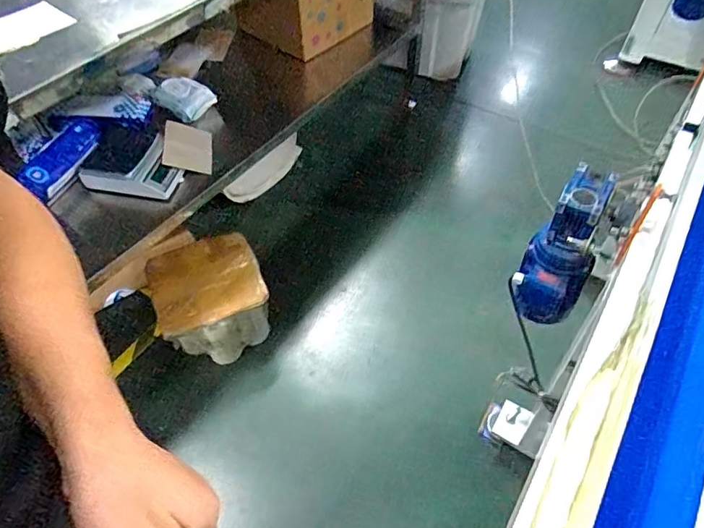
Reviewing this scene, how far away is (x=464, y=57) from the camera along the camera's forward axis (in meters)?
2.058

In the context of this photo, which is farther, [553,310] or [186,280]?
[186,280]

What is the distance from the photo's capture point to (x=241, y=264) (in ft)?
4.393

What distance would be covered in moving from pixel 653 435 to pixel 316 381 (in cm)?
94.4

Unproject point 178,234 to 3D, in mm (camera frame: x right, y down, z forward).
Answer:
(-492, -83, 1385)

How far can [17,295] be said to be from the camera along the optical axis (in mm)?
303

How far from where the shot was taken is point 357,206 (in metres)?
1.824

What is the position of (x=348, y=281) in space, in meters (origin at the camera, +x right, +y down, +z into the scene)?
(-0.013, 0.060, 1.638)

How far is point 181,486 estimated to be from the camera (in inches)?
11.30

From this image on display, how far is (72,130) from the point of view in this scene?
1.268 meters

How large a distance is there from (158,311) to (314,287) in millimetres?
562

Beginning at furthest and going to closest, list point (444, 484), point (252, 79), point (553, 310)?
point (252, 79) → point (444, 484) → point (553, 310)

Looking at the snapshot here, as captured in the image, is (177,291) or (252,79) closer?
(177,291)

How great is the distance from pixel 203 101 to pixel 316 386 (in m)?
0.900

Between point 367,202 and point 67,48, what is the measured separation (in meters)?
1.087

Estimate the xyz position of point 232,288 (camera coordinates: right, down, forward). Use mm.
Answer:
(-319, 65, 1298)

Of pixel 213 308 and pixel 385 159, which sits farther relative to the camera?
pixel 385 159

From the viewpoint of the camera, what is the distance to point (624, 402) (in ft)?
1.469

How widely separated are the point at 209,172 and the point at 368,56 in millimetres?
773

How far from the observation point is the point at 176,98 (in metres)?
1.445

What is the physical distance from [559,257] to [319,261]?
96.1cm

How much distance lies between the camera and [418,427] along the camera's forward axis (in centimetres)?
132.6

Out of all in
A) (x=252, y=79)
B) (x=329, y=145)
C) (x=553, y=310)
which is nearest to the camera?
(x=553, y=310)
